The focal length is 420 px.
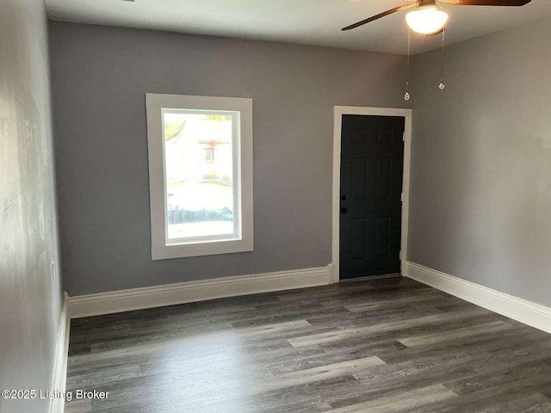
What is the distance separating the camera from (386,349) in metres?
3.30

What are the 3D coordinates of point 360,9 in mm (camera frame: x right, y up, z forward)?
(682, 1583, 3400)

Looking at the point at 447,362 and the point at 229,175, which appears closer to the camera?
the point at 447,362

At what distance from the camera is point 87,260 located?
394 centimetres

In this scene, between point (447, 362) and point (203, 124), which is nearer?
point (447, 362)

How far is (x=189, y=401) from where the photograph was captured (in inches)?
103

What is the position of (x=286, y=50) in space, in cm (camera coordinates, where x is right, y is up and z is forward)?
(11, 167, 451)

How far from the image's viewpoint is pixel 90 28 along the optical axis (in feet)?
12.3

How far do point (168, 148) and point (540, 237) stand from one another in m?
3.56

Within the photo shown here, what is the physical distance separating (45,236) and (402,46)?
3982 mm

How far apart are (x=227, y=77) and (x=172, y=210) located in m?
1.46

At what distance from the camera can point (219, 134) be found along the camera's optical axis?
4445 millimetres

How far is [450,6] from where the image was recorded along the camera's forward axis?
332 cm

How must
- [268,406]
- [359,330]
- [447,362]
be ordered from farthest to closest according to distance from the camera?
[359,330] > [447,362] > [268,406]

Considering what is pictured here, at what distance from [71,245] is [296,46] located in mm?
3027

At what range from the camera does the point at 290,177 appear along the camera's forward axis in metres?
4.67

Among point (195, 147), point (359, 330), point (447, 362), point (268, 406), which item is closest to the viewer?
point (268, 406)

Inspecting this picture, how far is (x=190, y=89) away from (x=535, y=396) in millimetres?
3724

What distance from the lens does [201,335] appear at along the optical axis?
355 cm

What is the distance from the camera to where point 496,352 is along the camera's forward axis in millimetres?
3266

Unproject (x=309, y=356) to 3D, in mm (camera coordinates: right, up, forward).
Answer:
(256, -1132, 3184)

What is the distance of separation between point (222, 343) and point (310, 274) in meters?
1.73

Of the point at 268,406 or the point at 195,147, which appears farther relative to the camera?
the point at 195,147
